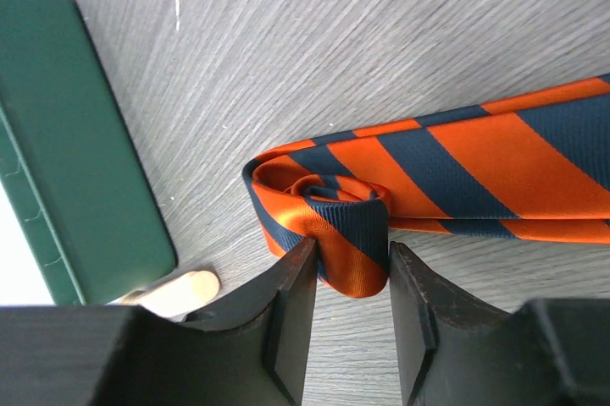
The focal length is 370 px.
- If the orange-and-navy diagonally striped fabric necktie seen at [573, 162] were moved to the opposite side of the gripper, would it then be to the right of the gripper from the camera's view?
- no
- Which way, left or right, should a helper shove the orange-and-navy diagonally striped fabric necktie seen at [573, 162], as seen by the camera, so the gap between it and the gripper grows?
- right
